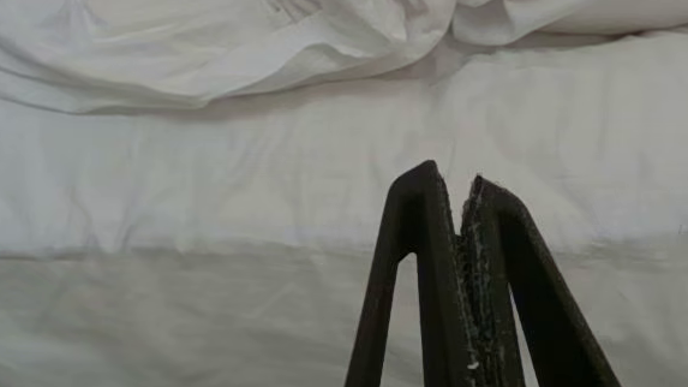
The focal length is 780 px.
> Quick one: depth of pixel (91, 5) in inches?
18.2 inches
> Find out if pixel (609, 28) is farther than 8.7 inches from the camera
yep
> What is the distance between the camera and pixel (542, 168) in inches?
15.2 inches
> Please give distance of pixel (91, 5) from pixel (395, 0). (Unit: inches)
7.0 inches
> What depth would a depth sensor at the camera report for pixel (395, 0) in inches?
16.2 inches
> Give me the depth of pixel (470, 43). (Unit: inches)
18.1 inches
